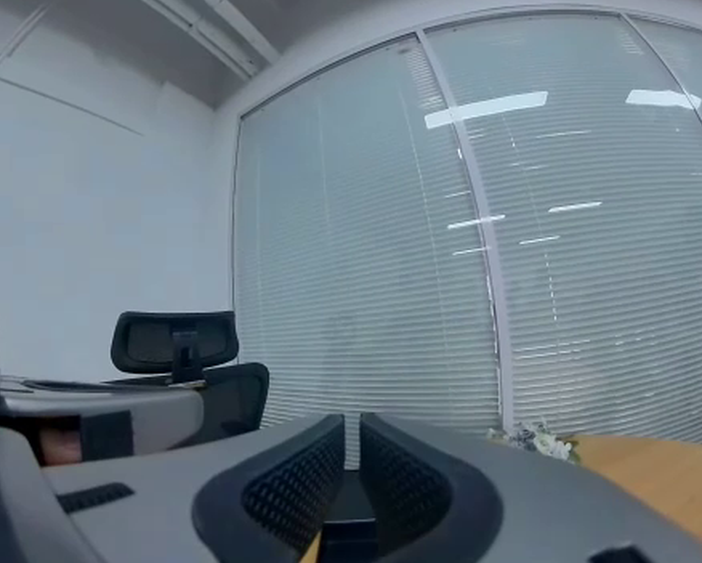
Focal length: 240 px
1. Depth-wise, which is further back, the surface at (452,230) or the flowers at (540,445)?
surface at (452,230)
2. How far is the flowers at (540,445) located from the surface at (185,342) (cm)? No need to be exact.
76
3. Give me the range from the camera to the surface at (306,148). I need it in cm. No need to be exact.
100
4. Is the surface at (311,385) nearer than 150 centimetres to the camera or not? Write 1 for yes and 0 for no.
1
